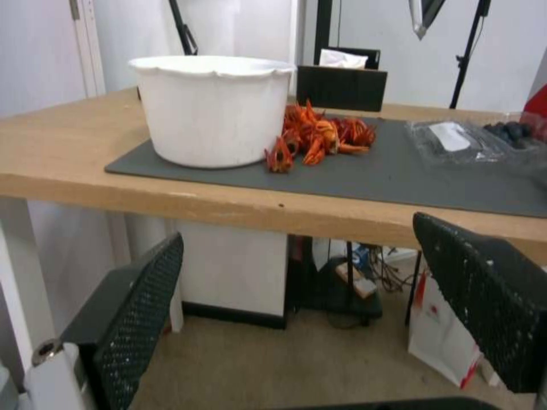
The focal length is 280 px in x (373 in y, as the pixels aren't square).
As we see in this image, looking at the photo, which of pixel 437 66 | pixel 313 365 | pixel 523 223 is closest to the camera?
pixel 523 223

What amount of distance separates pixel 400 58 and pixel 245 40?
8.281 feet

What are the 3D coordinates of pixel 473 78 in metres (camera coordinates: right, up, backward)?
(2.020, 0.994, -2.799)

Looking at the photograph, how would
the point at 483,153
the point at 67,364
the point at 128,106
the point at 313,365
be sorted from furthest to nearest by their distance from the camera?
1. the point at 313,365
2. the point at 128,106
3. the point at 483,153
4. the point at 67,364

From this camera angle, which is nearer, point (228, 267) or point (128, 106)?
point (128, 106)

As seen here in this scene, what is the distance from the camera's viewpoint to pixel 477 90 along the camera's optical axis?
284.8 cm

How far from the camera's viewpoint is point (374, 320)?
1282 millimetres

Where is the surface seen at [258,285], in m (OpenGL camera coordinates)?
(-0.066, -0.241, -1.164)

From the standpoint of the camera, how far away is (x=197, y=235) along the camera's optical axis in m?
1.125

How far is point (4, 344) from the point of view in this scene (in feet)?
2.305

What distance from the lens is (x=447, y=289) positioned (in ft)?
0.328

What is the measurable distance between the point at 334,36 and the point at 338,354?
2372 mm

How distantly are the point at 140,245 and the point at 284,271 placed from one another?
58.9cm

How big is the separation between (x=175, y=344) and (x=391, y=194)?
42.16 inches

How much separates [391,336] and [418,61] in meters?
2.408

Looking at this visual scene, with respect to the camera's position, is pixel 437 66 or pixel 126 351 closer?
pixel 126 351

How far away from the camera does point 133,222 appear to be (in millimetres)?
1083

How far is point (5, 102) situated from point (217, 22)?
1.838 ft

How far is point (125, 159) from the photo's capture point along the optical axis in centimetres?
36.1

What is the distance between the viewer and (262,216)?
0.290 metres

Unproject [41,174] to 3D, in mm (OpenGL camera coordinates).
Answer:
(-271, 30, -316)

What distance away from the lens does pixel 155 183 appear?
315mm
